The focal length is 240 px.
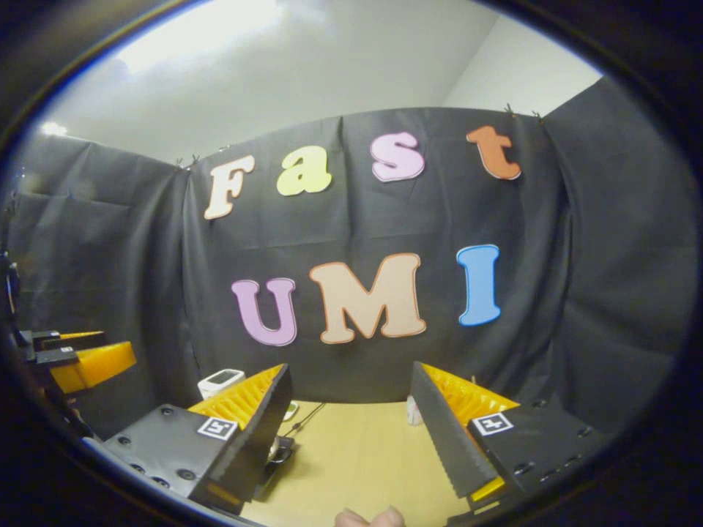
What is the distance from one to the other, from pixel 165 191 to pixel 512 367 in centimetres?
183.9

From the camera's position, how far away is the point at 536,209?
2.337ft

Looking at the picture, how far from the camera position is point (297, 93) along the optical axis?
4.769 feet

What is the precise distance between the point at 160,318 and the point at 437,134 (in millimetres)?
1500

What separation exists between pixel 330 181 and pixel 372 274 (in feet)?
1.388

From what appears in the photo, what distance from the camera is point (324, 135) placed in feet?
2.861

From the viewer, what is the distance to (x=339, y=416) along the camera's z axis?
700 mm

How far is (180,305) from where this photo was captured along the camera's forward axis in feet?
2.950

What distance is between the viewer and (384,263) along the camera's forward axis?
0.792 m

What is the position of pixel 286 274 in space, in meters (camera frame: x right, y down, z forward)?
(-0.238, 0.047, 0.841)

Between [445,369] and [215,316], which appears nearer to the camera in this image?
[445,369]

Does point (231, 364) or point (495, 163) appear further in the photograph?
point (231, 364)

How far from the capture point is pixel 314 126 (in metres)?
0.885

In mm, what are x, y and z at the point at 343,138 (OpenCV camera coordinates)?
(-34, -593, 858)

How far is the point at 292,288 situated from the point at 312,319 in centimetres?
14.8

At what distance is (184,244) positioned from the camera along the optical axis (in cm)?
95.0

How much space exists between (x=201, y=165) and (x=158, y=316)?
893mm

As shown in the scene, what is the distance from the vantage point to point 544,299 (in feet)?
2.277

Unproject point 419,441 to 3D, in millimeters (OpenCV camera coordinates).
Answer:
(208, 611, 494)

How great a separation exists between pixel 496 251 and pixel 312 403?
3.232 feet
